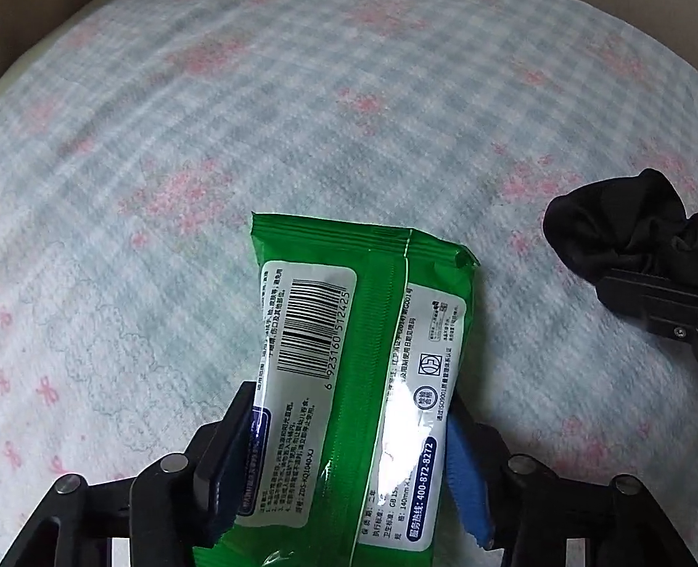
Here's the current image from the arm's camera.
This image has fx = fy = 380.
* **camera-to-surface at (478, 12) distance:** 7.9 inches
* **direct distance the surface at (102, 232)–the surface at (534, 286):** 7.4 inches
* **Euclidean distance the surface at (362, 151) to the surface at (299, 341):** 3.6 inches
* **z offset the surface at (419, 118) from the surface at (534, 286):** 1.4 inches
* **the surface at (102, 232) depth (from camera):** 6.0 inches
